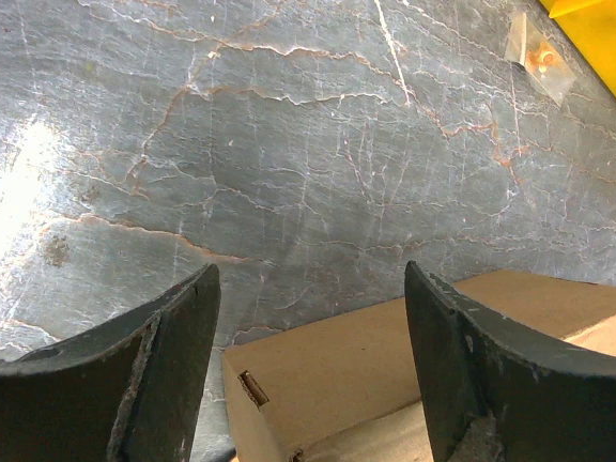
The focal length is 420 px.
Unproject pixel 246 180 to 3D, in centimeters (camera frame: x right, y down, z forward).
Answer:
(-2.7, -2.3, 18.7)

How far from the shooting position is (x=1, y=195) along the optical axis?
0.15 metres

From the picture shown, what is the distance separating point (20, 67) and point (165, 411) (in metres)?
0.13

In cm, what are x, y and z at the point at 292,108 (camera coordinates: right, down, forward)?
(-0.7, -5.6, 19.1)

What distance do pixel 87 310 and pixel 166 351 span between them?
0.09m

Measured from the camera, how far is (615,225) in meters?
0.30

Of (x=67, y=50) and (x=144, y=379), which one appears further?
(x=67, y=50)

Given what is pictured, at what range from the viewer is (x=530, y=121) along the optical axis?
25.3cm

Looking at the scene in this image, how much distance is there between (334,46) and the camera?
19.5 cm

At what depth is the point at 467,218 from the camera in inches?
9.59

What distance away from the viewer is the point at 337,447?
0.374 ft

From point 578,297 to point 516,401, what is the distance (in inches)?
5.91

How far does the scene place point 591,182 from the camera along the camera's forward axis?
0.937 feet

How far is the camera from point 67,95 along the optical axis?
15.5 cm

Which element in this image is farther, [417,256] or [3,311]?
[417,256]

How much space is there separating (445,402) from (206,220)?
12.0 centimetres

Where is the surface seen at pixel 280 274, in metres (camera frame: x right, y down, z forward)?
(-0.013, 0.020, 0.200)

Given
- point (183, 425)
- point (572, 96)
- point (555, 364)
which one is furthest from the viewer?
point (572, 96)

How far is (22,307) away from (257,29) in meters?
0.15

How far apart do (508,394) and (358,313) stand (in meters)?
0.14

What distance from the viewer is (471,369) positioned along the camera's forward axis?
8.7 centimetres

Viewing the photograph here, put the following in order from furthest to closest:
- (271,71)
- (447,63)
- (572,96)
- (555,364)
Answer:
(572,96) > (447,63) > (271,71) > (555,364)

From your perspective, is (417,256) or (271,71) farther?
(417,256)
